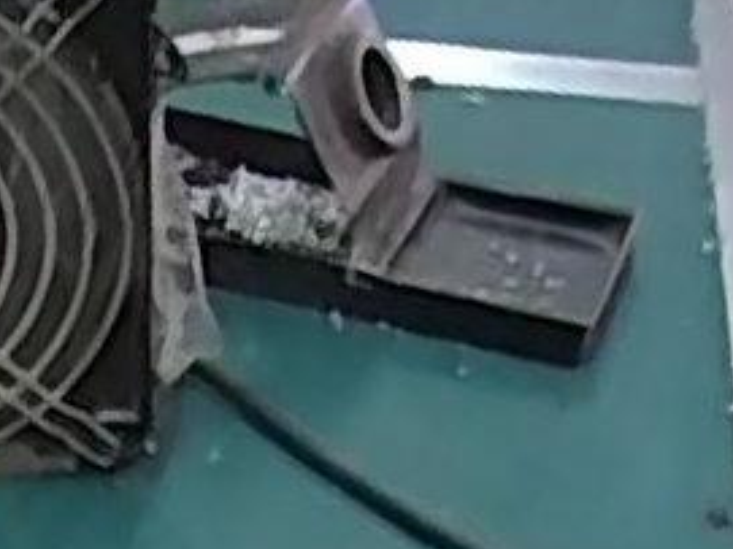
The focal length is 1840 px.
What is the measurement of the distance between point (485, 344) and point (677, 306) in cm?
7.0

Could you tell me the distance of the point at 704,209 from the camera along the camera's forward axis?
585mm

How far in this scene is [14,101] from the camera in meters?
0.401

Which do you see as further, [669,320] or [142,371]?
[669,320]

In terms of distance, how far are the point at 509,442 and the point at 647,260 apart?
0.103 m

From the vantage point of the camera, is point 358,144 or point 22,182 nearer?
point 22,182

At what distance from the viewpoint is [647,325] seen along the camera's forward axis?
54.2cm

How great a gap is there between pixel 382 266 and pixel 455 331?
0.091 ft

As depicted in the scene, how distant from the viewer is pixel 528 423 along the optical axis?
0.496 meters

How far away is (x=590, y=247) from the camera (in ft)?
1.829

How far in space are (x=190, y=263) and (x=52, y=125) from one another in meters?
0.057

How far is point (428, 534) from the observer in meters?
0.449

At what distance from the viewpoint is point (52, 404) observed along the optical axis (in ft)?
1.452

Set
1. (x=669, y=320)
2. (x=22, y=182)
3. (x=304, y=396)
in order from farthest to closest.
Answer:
(x=669, y=320), (x=304, y=396), (x=22, y=182)

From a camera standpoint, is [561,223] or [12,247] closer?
[12,247]

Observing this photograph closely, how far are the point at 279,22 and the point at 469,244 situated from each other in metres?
0.090

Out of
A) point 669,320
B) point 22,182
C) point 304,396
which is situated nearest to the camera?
point 22,182

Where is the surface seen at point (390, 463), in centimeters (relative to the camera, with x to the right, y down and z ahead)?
(0.6, 4.8, 47.0)

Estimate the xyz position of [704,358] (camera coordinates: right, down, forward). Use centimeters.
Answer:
(9.4, 2.3, 52.5)

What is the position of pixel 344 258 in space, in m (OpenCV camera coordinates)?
(-0.006, -0.005, 0.534)

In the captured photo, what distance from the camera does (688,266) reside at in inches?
22.52

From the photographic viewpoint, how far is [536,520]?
0.462m

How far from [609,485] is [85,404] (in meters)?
0.136
